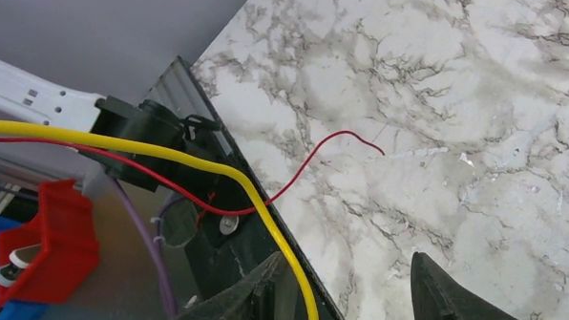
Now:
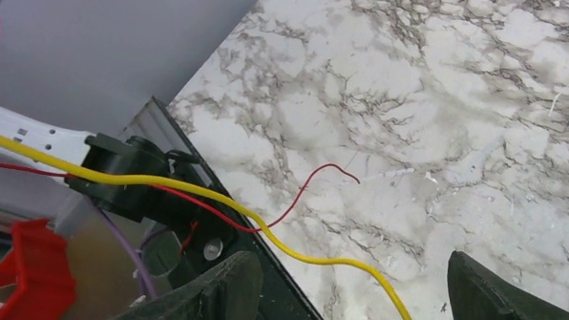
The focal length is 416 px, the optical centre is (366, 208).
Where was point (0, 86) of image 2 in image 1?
[23, 42]
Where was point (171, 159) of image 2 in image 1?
[190, 125]
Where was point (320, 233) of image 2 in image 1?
[340, 214]
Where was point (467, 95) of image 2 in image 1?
[515, 63]
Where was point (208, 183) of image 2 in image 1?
[228, 152]
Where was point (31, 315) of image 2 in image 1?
[56, 276]
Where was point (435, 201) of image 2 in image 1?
[470, 187]
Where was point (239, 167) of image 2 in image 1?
[259, 136]
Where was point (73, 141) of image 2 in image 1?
[84, 104]
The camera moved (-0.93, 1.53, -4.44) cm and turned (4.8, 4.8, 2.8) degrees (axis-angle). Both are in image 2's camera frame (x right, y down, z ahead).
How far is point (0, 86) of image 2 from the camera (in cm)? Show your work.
In image 1: (23, 42)
Lens distortion: too large to triangulate
Depth ≈ 59.6 cm
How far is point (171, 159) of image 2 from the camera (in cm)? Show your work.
In image 1: (190, 125)
Lens distortion: small
Corrected for the turn = (190, 125) rotated by (-4.8, -4.8, -2.8) degrees = (147, 168)
Disparity in x = 147 − 171 = -24 px
Pixels from centre = 147 − 366 = -219 px
Depth = (focal length × move right − pixels from centre × move ahead) / disparity = (416 × (-0.93) − (-219) × (-4.44)) / (-24) = (-386.88 − 972.36) / (-24) = -1359.24 / (-24) = 56.6 cm
